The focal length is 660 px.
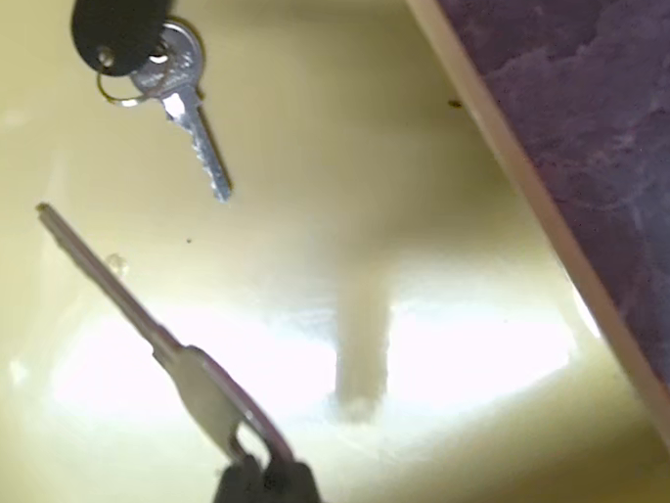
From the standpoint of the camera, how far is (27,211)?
0.550ft

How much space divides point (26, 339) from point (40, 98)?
65mm

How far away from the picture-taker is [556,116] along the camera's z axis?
0.148m

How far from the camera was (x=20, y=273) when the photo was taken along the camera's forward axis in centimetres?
17.6

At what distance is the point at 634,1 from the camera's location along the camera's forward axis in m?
0.139

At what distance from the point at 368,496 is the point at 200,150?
92mm

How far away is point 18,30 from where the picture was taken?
150 millimetres

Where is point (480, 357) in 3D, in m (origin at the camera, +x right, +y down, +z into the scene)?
(0.033, 0.022, 0.166)

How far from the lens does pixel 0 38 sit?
0.495ft

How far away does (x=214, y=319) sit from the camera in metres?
0.174

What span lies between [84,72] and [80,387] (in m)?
0.082

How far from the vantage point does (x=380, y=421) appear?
0.573ft

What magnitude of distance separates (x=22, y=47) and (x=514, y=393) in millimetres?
142

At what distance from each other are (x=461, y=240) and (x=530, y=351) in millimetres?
29

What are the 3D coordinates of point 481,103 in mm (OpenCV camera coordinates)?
(19, -19, 89)

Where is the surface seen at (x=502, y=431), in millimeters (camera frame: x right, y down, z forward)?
(38, 38, 170)

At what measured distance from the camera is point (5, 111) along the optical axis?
0.158 meters

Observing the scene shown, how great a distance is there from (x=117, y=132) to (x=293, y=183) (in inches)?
1.85
